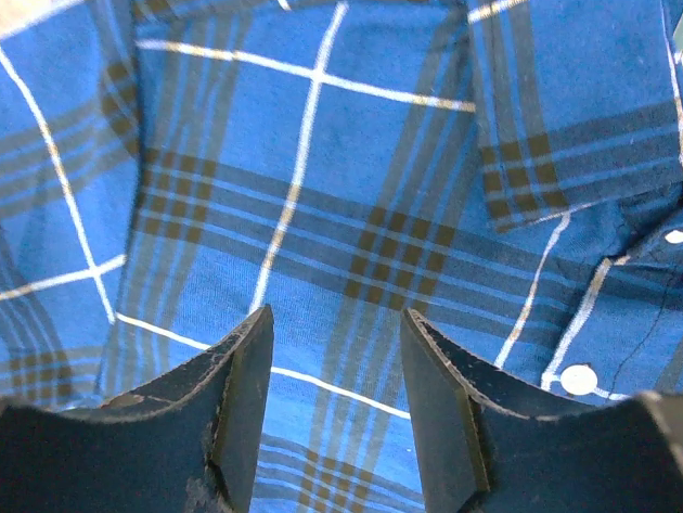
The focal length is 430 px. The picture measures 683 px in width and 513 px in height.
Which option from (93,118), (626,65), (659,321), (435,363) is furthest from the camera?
(93,118)

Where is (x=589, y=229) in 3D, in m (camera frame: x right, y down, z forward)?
(0.089, -0.010, 0.150)

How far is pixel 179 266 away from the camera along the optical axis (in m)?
0.185

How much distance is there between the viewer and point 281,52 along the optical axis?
0.528 feet

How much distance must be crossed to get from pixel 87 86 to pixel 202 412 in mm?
167

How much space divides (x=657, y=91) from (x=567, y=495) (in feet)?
0.434

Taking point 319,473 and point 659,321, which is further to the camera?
point 319,473

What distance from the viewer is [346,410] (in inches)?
7.75

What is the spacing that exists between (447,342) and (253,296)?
0.327 ft

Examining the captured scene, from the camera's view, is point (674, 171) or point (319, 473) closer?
point (674, 171)

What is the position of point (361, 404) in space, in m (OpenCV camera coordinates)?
(0.009, 0.068, 0.194)

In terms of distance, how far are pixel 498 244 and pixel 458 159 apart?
0.034 metres

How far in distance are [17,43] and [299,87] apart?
12.5 centimetres

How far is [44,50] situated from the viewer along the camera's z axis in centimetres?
17.7

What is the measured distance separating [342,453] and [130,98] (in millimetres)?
185

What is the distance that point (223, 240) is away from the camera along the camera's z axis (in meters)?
0.179

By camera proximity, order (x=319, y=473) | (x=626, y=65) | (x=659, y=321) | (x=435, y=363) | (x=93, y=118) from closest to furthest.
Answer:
(x=435, y=363) → (x=626, y=65) → (x=659, y=321) → (x=93, y=118) → (x=319, y=473)

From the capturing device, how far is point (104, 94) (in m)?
0.177

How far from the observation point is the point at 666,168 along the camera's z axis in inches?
5.20

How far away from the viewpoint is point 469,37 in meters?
0.141

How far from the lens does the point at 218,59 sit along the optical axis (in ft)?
0.546

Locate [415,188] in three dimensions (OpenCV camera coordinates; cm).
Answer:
(2.7, -2.5, 15.7)

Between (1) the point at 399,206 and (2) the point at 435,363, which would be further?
(1) the point at 399,206
